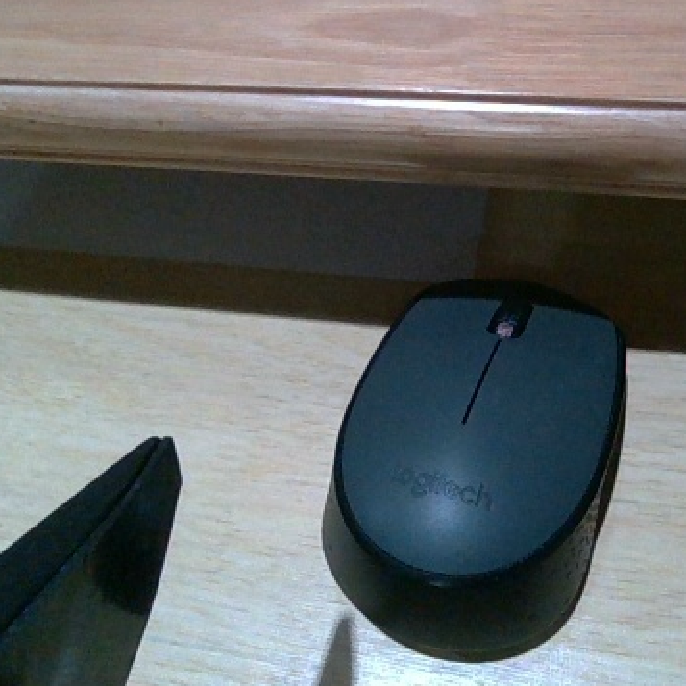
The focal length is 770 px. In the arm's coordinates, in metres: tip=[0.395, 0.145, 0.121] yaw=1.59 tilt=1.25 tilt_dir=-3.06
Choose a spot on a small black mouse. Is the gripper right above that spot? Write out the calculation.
Small black mouse: pixel (483, 465)
Where the gripper would land: (499, 617)
Error right in the image ~ 0.000 m
Error up in the image ~ 0.028 m
Image right, in the arm's axes = (cos(yaw), sin(yaw)) = (cos(1.59), sin(1.59)) = (-0.019, 1.000)
Image up, in the arm's axes = (-sin(yaw), cos(yaw)) = (-1.000, -0.019)
Move = error right * image right + error up * image up = 0.000 * (-0.019, 1.000) + 0.028 * (-1.000, -0.019) = (-0.028, -0.001) m
Goal = tip + move = (0.395, 0.145) + (-0.028, -0.001) = (0.367, 0.144) m
Distance to move = sqrt((-0.028)**2 + (-0.001)**2) = 0.028 m
Lined up (within 0.02 m)? 0.028 >= 0.02, so no
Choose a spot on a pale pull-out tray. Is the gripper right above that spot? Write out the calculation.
Pale pull-out tray: pixel (22, 435)
Where the gripper would land: (499, 617)
Error right in the image ~ -0.128 m
Error up in the image ~ 0.058 m
Image right, in the arm's axes = (cos(yaw), sin(yaw)) = (cos(1.59), sin(1.59)) = (-0.019, 1.000)
Image up, in the arm's axes = (-sin(yaw), cos(yaw)) = (-1.000, -0.019)
Move = error right * image right + error up * image up = -0.128 * (-0.019, 1.000) + 0.058 * (-1.000, -0.019) = (-0.056, -0.129) m
Goal = tip + move = (0.395, 0.145) + (-0.056, -0.129) = (0.339, 0.016) m
Distance to move = sqrt((-0.056)**2 + (-0.129)**2) = 0.141 m
Lined up (within 0.02 m)? 0.141 >= 0.02, so no
